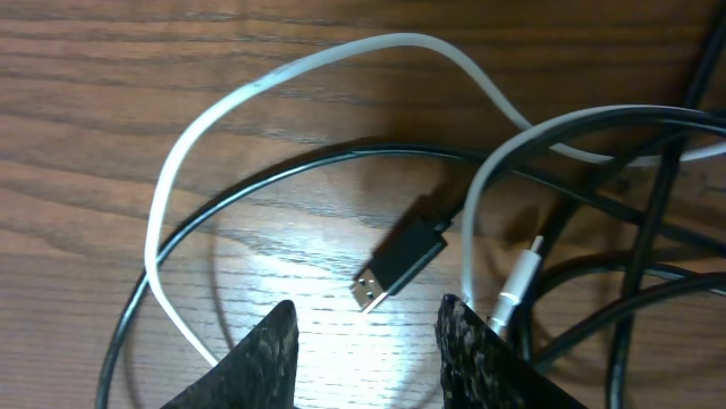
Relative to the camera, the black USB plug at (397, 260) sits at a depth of 130 mm.
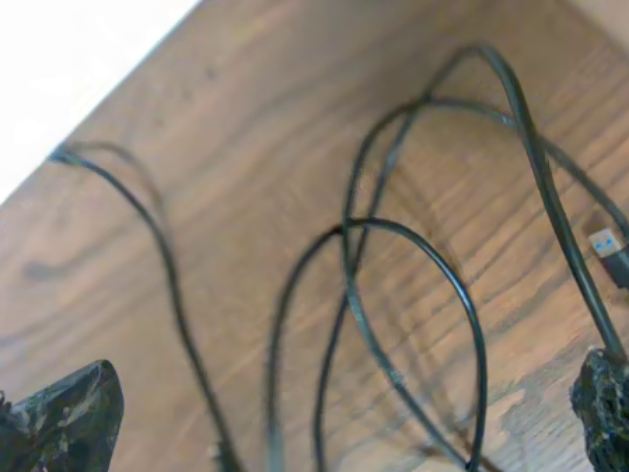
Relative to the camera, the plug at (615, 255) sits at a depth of 217 mm.
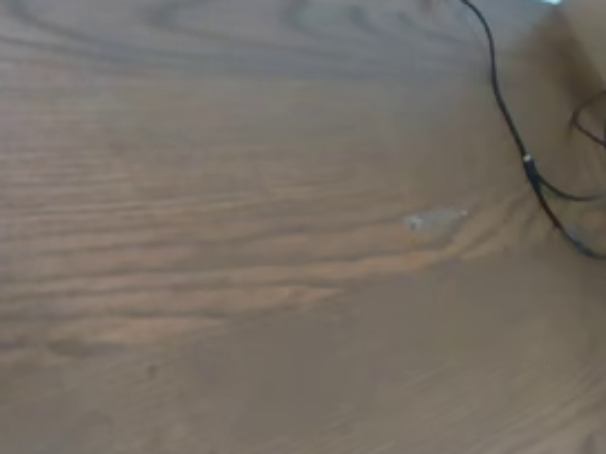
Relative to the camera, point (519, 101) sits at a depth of 827 mm.
